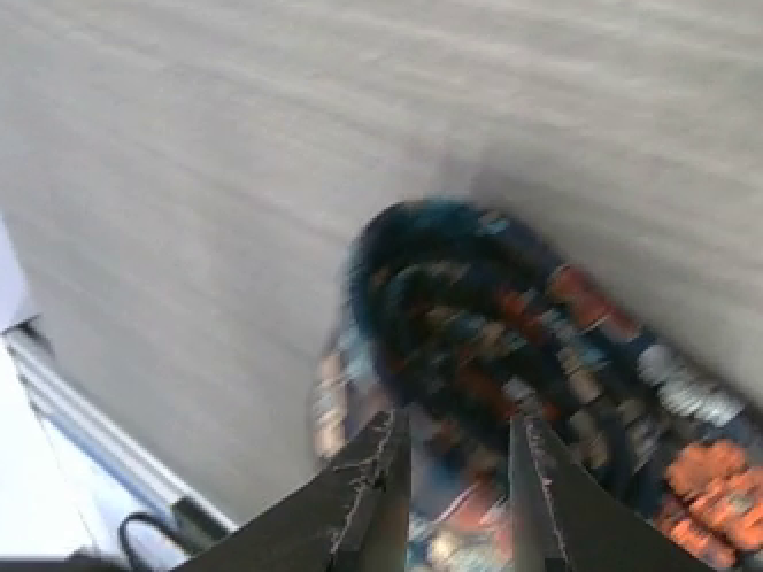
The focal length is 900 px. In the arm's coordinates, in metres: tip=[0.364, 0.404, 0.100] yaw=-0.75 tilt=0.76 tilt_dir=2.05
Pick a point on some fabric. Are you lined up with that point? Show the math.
Fabric: pixel (472, 325)
Spot straight below the gripper: (708, 235)
Offset right in the picture ≈ -0.052 m
Offset up in the picture ≈ -0.039 m
Picture right, in the arm's axes = (cos(yaw), sin(yaw)) = (cos(-0.75), sin(-0.75)) = (0.732, -0.682)
Picture up, in the arm's axes = (-sin(yaw), cos(yaw)) = (0.682, 0.732)
Move = offset right * picture right + offset up * picture up = -0.052 * (0.732, -0.682) + (-0.039) * (0.682, 0.732) = (-0.065, 0.007) m
Goal = tip + move = (0.364, 0.404) + (-0.065, 0.007) = (0.299, 0.411) m
Length of the move = sqrt((-0.065)^2 + 0.007^2) = 0.065 m
Lined up (within 0.02 m)? 0.065 >= 0.02, so no
